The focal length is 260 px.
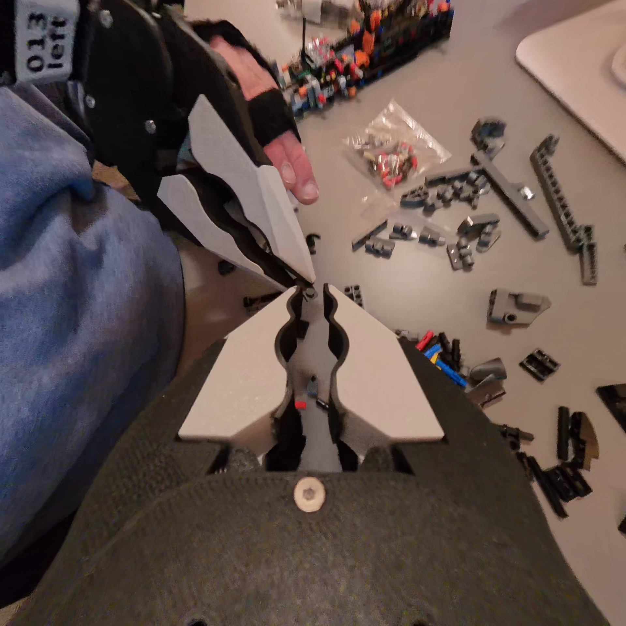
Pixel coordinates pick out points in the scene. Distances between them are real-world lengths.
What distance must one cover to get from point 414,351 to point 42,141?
29.2 cm

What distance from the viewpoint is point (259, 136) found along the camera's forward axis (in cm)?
14.6

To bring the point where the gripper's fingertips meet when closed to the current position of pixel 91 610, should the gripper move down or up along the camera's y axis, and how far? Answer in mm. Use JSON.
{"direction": "down", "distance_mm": 57}

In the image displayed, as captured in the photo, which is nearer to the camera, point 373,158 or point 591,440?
point 591,440

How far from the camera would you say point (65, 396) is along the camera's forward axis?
6.41 inches

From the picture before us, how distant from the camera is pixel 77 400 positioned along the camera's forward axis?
0.557 feet

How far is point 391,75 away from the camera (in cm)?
32.6

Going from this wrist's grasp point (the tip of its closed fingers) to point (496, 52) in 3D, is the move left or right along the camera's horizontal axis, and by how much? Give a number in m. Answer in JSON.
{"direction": "right", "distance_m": 0.207}

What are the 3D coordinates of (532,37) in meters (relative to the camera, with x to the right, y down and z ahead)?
(0.239, -0.300, 0.286)

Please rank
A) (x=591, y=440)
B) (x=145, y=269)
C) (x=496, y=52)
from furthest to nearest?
1. (x=496, y=52)
2. (x=145, y=269)
3. (x=591, y=440)

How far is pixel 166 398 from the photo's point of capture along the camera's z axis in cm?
7.2

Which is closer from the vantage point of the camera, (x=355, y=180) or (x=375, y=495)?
(x=375, y=495)

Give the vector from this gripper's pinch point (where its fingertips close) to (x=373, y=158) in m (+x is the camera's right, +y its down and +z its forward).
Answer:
(0.063, -0.146, 0.122)

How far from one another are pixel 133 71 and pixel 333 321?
15.3cm

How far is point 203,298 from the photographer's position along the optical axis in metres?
0.271

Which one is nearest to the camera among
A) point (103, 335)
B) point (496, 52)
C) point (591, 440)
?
point (591, 440)

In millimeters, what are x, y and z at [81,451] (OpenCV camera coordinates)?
(-161, 96, 182)

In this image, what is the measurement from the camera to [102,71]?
132 mm

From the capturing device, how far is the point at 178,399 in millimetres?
72

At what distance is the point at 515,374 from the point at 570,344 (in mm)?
43

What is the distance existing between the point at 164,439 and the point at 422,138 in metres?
0.334

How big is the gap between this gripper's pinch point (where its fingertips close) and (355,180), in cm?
18.5

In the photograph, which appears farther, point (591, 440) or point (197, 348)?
point (197, 348)

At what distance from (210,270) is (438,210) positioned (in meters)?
0.235

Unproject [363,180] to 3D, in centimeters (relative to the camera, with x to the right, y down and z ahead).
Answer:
(5.4, -14.0, 27.7)

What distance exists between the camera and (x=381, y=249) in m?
0.237

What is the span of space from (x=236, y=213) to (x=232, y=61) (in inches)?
3.36
